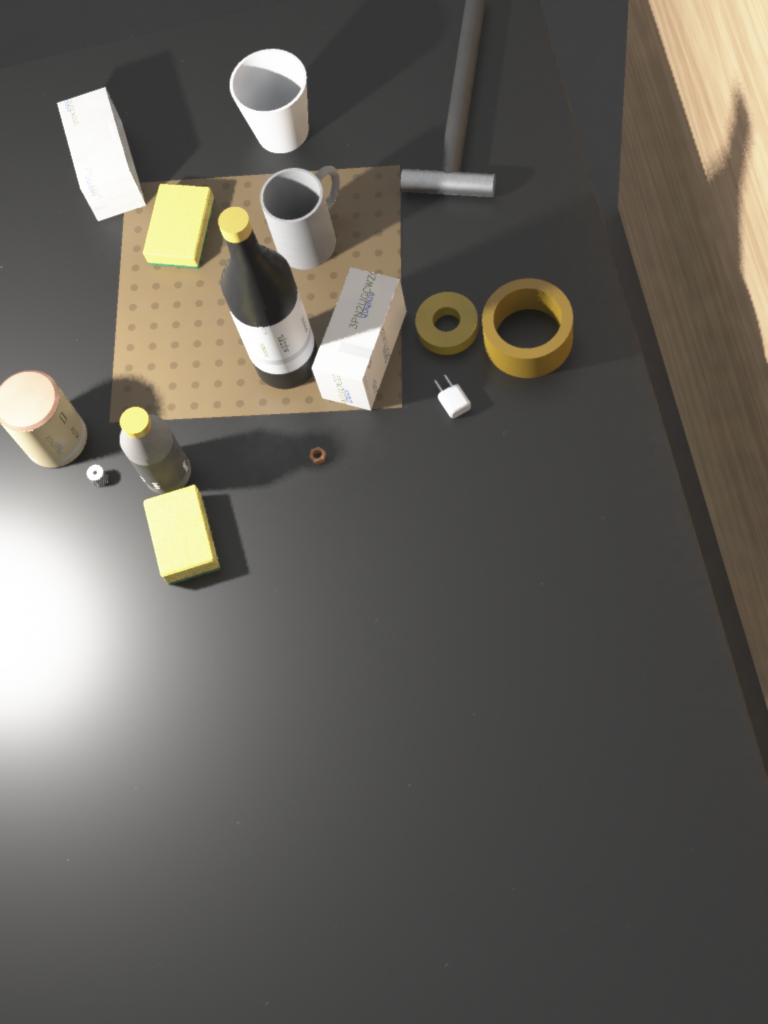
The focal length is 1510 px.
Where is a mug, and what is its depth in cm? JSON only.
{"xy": [294, 202], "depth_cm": 178.2}
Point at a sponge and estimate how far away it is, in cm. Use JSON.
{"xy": [179, 226], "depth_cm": 180.4}
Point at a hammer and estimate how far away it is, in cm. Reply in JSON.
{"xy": [457, 123], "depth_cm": 181.5}
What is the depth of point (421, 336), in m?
1.724
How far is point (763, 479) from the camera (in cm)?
192.2
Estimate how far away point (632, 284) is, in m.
2.522
